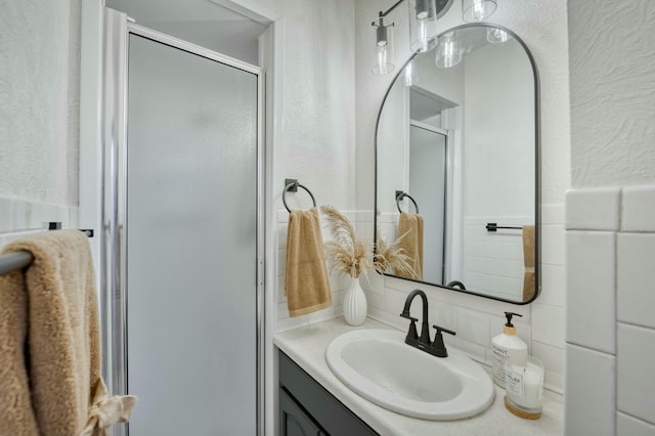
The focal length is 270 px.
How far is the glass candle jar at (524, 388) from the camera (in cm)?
67.6
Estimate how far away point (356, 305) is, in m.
1.245
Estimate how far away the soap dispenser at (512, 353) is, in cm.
76.0
